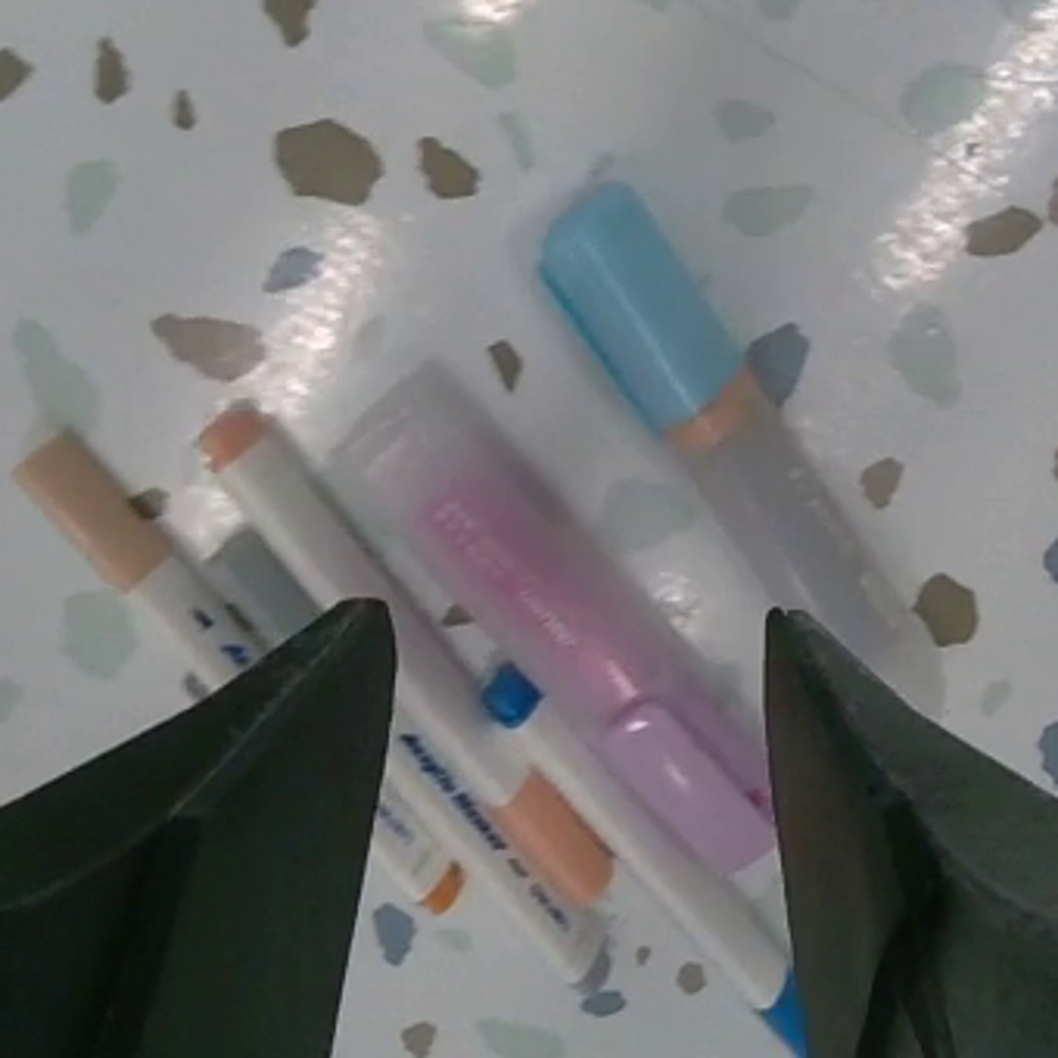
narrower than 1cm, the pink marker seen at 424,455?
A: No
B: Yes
A

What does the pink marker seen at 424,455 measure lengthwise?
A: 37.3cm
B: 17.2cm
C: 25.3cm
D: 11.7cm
D

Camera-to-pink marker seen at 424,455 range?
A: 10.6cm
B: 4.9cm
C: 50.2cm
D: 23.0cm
D

